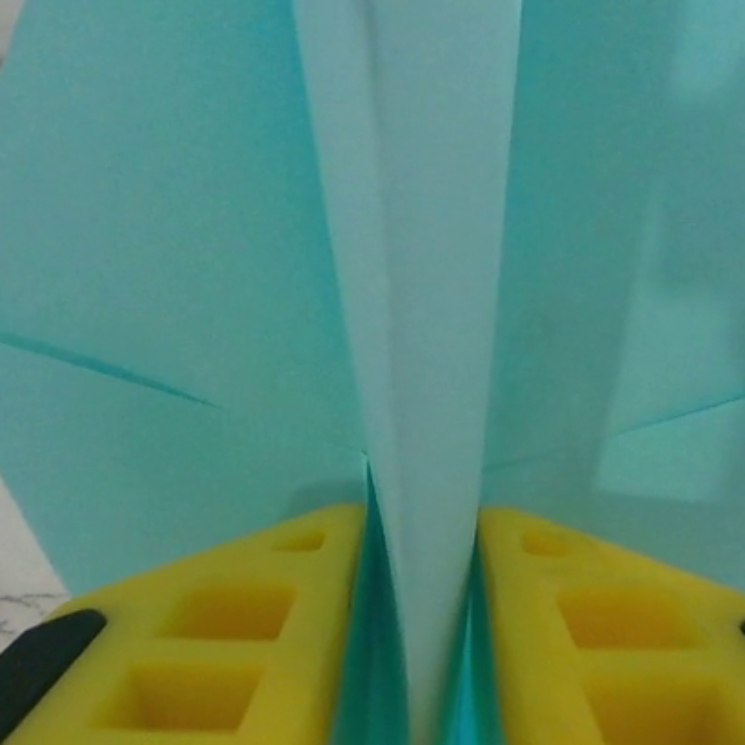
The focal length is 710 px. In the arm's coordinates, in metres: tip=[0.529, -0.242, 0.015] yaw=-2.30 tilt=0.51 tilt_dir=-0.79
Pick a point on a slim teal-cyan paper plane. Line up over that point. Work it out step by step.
Slim teal-cyan paper plane: pixel (420, 198)
Where the gripper would land: (424, 543)
Offset right in the picture ~ -0.002 m
Offset up in the picture ~ 0.044 m
Picture right, in the arm's axes = (cos(yaw), sin(yaw)) = (cos(-2.30), sin(-2.30)) = (-0.666, -0.746)
Picture up, in the arm's axes = (-sin(yaw), cos(yaw)) = (0.746, -0.666)
Move = offset right * picture right + offset up * picture up = -0.002 * (-0.666, -0.746) + 0.044 * (0.746, -0.666) = (0.034, -0.028) m
Target = tip + move = (0.529, -0.242) + (0.034, -0.028) = (0.563, -0.270) m
Length of the move = sqrt(0.034**2 + (-0.028)**2) = 0.044 m
Lined up already (within 0.02 m)? 0.044 >= 0.02, so no
